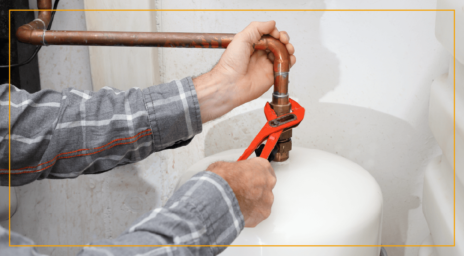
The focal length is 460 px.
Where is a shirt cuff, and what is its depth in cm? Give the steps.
Position in the image: (172, 113)
Edge pixels: (172, 81), (173, 147)
Size in the image = sqrt((173 - 172)**2 + (147 - 81)**2) = 66 px
Actual size ~ 11.3 cm
Distance from the camera = focal length * actual size / size in the image = 460 * 11.3 / 66 = 78.8 cm
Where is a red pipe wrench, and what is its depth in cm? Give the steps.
Position in the image: (274, 129)
Edge pixels: (237, 160), (299, 104)
Size in the image = sqrt((299 - 237)**2 + (160 - 104)**2) = 84 px
Actual size ~ 13.9 cm
Distance from the camera = focal length * actual size / size in the image = 460 * 13.9 / 84 = 76.1 cm
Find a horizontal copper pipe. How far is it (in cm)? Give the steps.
Position in the image: (163, 41)
Edge pixels: (20, 28), (289, 63)
Size in the image = sqrt((289 - 20)**2 + (63 - 28)**2) = 271 px
Actual size ~ 48.2 cm
Distance from the camera = focal length * actual size / size in the image = 460 * 48.2 / 271 = 81.8 cm
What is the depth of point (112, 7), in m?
1.035
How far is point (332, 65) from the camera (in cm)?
99.5
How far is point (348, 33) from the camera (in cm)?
96.6
